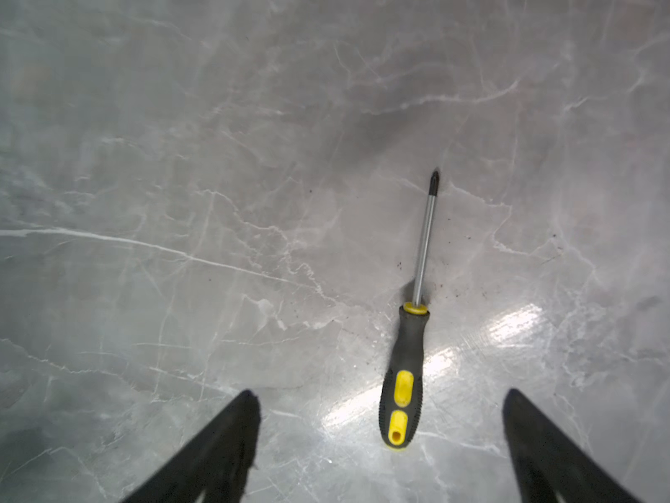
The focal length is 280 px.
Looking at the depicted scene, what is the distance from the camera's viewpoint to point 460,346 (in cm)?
16.6

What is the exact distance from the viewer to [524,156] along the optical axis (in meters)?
0.136

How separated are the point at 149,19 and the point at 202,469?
0.233 metres

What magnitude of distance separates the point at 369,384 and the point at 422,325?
6.1cm

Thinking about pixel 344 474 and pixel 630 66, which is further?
pixel 344 474

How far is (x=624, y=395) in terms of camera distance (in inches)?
5.51

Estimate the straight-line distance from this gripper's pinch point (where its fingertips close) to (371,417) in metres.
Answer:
0.118

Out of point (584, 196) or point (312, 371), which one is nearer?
point (584, 196)

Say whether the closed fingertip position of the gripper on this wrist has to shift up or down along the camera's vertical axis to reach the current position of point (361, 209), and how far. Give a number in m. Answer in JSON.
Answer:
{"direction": "up", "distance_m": 0.072}

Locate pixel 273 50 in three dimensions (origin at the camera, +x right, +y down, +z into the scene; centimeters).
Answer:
(-3.4, -11.1, 17.0)

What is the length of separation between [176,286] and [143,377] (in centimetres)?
8.4

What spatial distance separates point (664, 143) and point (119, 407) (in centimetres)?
40.9

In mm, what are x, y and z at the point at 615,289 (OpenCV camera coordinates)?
(152, 20, 132)

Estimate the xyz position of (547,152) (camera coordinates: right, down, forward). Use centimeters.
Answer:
(11.2, -4.9, 13.2)

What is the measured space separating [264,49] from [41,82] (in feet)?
0.559

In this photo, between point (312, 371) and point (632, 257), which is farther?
point (312, 371)

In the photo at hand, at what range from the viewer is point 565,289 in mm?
140

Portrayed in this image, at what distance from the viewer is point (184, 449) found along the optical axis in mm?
74

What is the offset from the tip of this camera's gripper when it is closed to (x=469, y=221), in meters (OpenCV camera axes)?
(0.063, -0.064, 0.056)

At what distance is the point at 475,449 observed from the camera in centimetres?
17.6

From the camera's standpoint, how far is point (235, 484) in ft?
0.292

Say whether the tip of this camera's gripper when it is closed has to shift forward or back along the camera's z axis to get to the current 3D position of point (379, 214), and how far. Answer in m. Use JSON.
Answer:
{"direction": "forward", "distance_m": 0.072}

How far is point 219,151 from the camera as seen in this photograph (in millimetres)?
194

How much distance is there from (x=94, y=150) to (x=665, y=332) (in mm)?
373

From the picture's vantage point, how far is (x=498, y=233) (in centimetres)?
14.7
